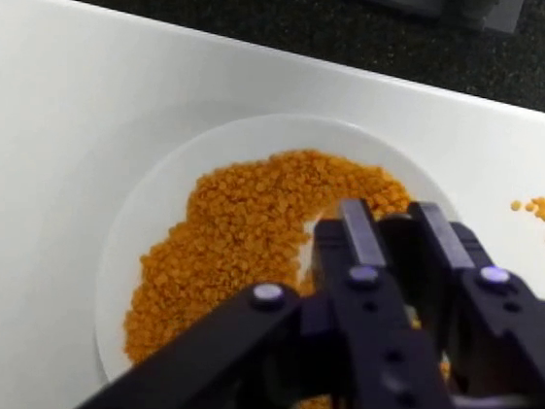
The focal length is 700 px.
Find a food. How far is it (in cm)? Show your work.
Position in the image: (241, 236)
Endpoints: (141, 280), (393, 178)
Apparent span = sqrt((393 - 141)^2 + (280 - 178)^2) = 272 px
Physical span: about 13.1 cm
Depth = focal length * physical span / apparent span = 700 * 13.1 / 272 = 33.7 cm
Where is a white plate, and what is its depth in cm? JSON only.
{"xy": [250, 139], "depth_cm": 33.3}
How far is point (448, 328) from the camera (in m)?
0.136
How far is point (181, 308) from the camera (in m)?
0.343
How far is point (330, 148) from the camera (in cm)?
32.9
